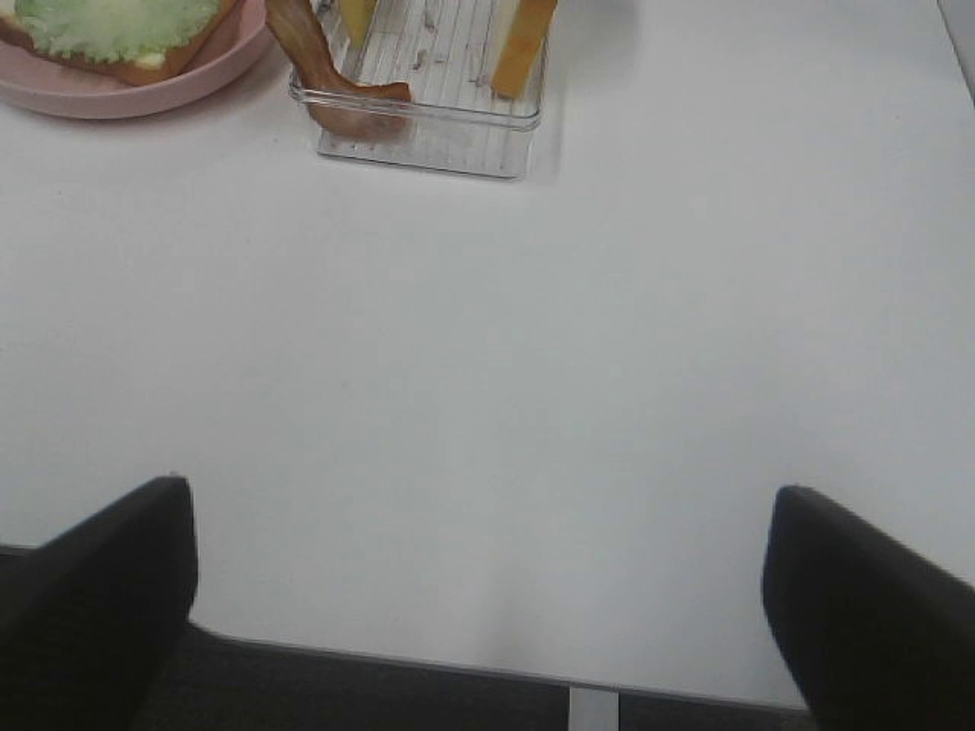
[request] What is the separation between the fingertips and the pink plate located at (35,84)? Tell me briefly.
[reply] Straight-line range from the fingertips to the pink plate located at (35,84): 442 mm.
